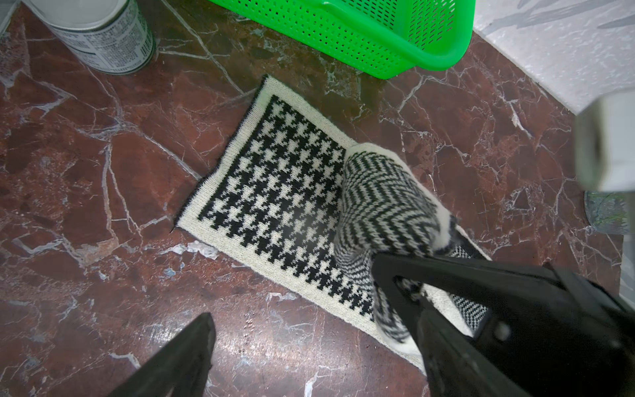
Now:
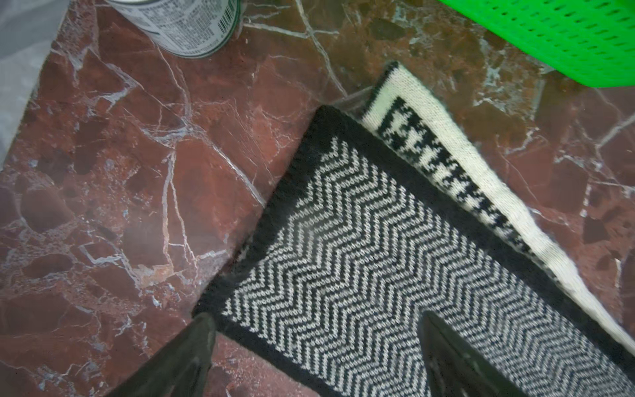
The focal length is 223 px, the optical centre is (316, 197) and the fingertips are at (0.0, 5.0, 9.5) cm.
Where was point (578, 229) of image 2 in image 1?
[404, 159]
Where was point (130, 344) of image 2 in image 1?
[77, 326]
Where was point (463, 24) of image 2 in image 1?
[307, 49]
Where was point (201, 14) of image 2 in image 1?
[128, 41]
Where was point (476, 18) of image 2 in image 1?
[312, 45]
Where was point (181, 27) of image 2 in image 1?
[113, 49]
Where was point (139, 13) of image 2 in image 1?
[83, 38]
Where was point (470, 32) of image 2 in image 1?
[312, 53]
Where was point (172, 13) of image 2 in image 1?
[108, 39]
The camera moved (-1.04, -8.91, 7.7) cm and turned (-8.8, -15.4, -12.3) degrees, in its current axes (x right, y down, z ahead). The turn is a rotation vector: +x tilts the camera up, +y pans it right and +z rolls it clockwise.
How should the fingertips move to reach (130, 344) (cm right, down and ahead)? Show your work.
In image 1: (77, 326)
Lens distortion: small
Corrected for the turn = (77, 326) rotated by (8.8, 15.4, 12.3) degrees = (174, 229)
Disparity in y = 229 − 344 = -115 px
Pixels from centre = 229 − 197 = 32 px
Depth = (focal length × move down − pixels from centre × move ahead) ÷ disparity = (223 × (-8.91) − 32 × 7.7) ÷ (-115) = (-1986.93 − 246.4) ÷ (-115) = -2233.33 ÷ (-115) = 19.4 cm
Right of the camera ≈ -16.3 cm
Down from the camera ≈ 12.1 cm
From the fingertips = (right, down, depth) − fingertips = (-16.3, 12.1, 19.4) − (0.0, 5.0, 9.5) = (-16.3, 7.1, 9.9) cm
Is that point where the fingertips would close? no
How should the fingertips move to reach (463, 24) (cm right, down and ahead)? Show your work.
In image 1: (307, 49)
Lens distortion: small, but non-square pixels can throw off triangulation
Estimated depth ≈ 17.6 cm
Right of the camera ≈ 11.7 cm
Down from the camera ≈ -12.8 cm
From the fingertips = (right, down, depth) − fingertips = (11.7, -12.8, 17.6) − (0.0, 5.0, 9.5) = (11.7, -17.8, 8.1) cm
Is that point where the fingertips would close? no
